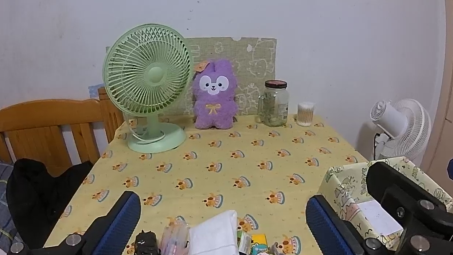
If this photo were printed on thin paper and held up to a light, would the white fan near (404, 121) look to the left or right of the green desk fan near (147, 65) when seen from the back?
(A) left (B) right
A
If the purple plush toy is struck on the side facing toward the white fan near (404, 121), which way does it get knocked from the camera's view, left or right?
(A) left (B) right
A
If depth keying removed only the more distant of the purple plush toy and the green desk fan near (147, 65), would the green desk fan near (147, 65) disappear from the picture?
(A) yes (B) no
B
